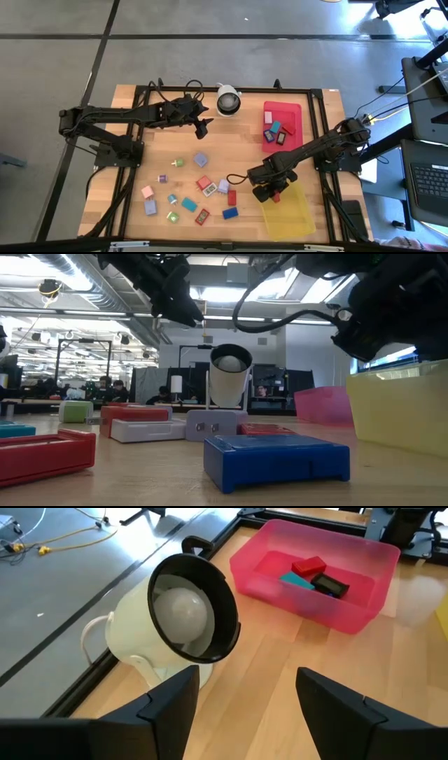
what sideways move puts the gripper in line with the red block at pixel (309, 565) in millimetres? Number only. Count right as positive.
158

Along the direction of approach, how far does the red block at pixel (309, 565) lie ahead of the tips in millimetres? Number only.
387

